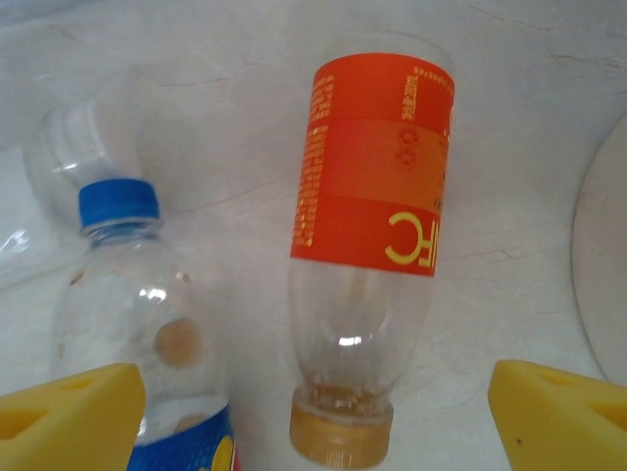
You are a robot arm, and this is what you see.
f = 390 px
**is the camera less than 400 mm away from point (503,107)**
Yes

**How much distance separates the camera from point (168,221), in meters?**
I'd estimate 0.191 m.

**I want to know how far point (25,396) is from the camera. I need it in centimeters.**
7.3 cm from the camera.

